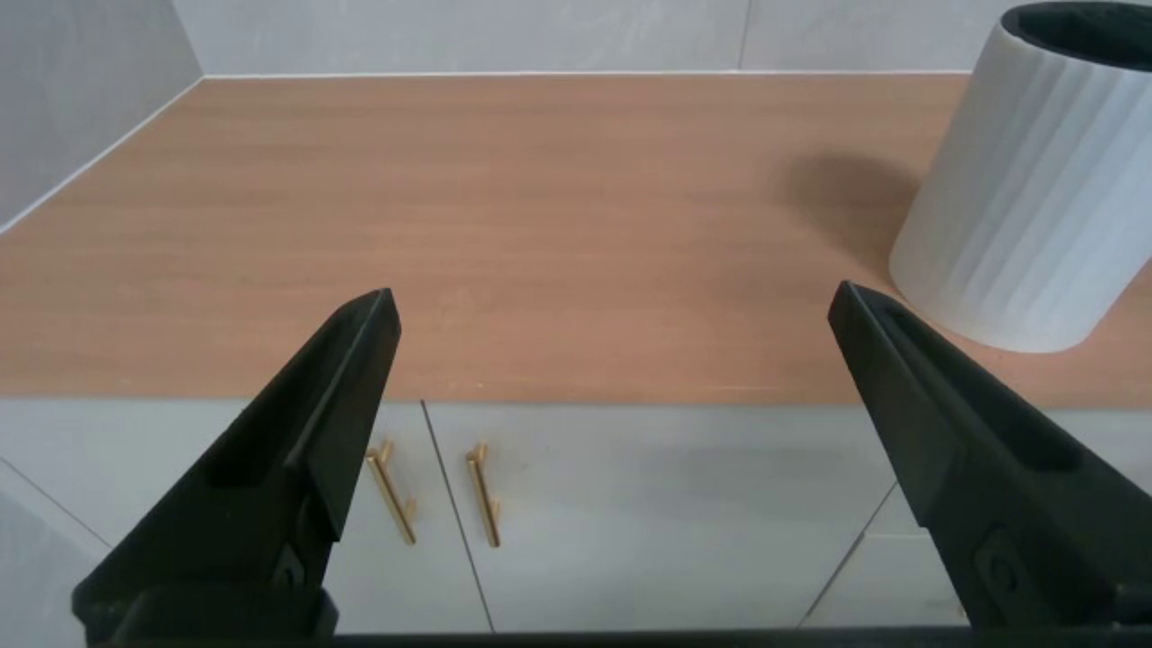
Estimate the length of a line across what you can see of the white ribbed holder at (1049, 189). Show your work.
Physical span ≈ 19.8 cm
Edges: (981, 341), (1108, 61)
Apparent span = √((1108 − 981)² + (341 − 61)²) = 307 px
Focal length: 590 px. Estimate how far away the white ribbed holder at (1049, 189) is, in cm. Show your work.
Distance = focal length × physical span / apparent span = 590 × 19.8 / 307 = 38.1 cm
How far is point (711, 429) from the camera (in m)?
0.444
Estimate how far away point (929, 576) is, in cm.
70.7
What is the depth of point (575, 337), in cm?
45.5
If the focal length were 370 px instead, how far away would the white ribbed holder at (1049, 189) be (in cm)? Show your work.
Distance = focal length × physical span / apparent span = 370 × 19.8 / 307 = 23.9 cm
